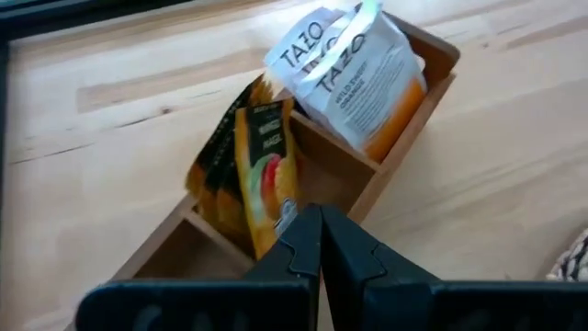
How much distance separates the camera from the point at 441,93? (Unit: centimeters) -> It's roughly 17.7 centimeters from the lens.
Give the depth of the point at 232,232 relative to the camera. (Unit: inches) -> The depth is 5.6 inches.
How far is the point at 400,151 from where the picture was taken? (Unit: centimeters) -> I'd estimate 16.2 centimeters.
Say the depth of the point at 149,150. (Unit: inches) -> 8.4 inches or so.
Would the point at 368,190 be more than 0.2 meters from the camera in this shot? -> no
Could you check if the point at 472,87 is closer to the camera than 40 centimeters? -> yes
